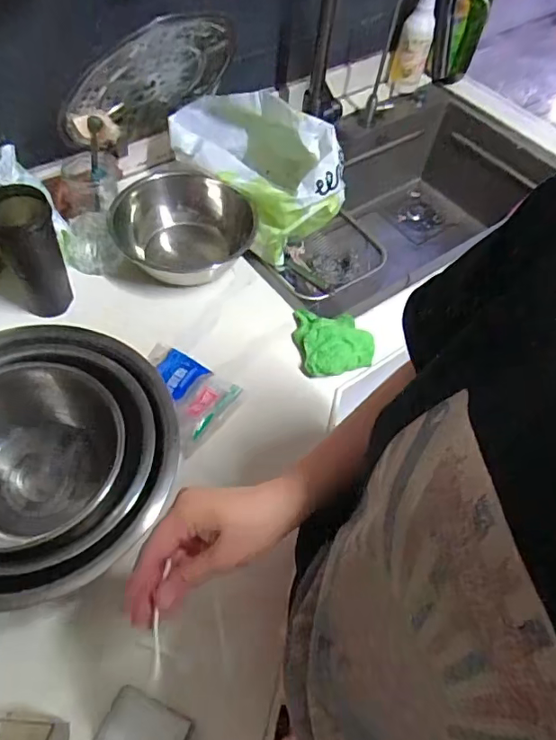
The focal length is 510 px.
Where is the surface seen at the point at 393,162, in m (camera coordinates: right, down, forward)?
(0.272, -0.493, 1.242)

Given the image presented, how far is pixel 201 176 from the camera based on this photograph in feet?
2.84

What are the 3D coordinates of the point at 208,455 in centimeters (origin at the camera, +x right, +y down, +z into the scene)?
(-9.4, 11.4, 67.0)

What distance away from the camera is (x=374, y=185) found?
1.27m

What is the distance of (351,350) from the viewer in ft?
2.46

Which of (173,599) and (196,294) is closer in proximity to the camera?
(173,599)

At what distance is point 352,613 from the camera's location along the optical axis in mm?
326

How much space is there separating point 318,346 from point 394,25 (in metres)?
0.74

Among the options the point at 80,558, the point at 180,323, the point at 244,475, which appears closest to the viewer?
the point at 80,558

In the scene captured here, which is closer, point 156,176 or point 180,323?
point 180,323

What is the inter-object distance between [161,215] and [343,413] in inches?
18.06

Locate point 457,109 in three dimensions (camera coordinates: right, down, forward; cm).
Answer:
(40.1, -58.7, 118.7)

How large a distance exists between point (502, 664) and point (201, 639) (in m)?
0.38

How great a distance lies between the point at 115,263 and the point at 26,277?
14.6 centimetres

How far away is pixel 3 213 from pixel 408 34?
92.8 centimetres

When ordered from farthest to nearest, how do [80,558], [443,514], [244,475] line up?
1. [244,475]
2. [80,558]
3. [443,514]

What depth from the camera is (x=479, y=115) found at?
119.5cm

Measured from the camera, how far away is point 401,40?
111.1cm

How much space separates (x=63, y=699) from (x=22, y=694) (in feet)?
0.15

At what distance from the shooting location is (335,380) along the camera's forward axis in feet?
2.44

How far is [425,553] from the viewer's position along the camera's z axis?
266 mm

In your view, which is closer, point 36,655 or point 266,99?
point 36,655

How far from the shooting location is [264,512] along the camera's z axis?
386 mm
